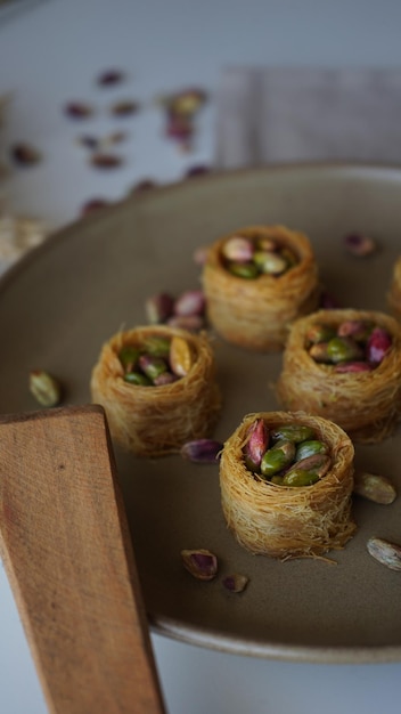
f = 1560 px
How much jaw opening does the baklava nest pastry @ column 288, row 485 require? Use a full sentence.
To fit around the baklava nest pastry @ column 288, row 485, the fingers should spread 4.7 cm.
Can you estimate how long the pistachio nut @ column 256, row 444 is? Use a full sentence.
In the real world, the longest dimension of the pistachio nut @ column 256, row 444 is about 1.8 cm.
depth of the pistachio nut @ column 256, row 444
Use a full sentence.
Measured from the camera, the pistachio nut @ column 256, row 444 is 53.6 cm away.
